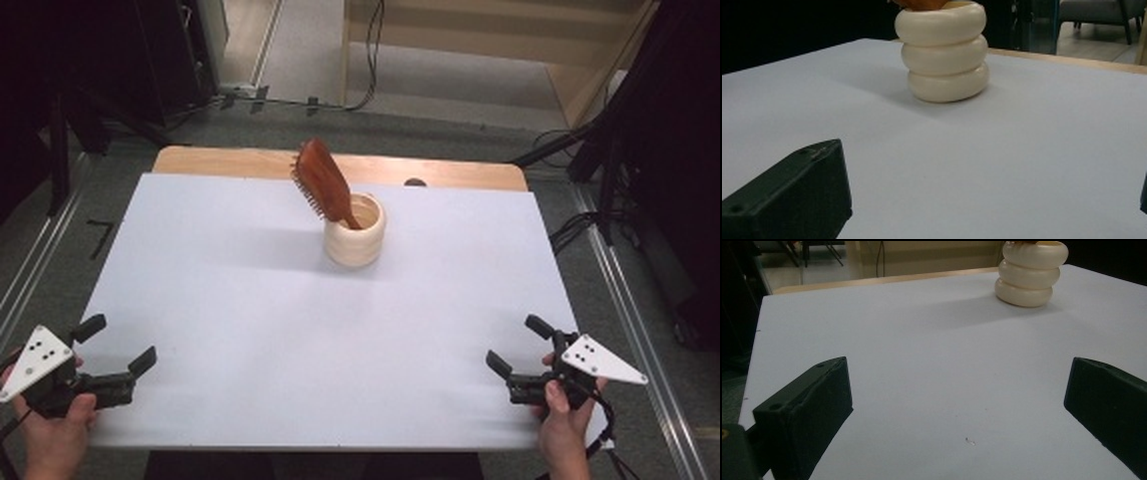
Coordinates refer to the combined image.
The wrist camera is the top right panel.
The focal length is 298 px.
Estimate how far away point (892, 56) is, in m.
0.556
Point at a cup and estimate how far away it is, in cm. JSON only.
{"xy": [946, 52], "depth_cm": 31.7}
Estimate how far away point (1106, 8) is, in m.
3.042
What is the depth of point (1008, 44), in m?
1.596
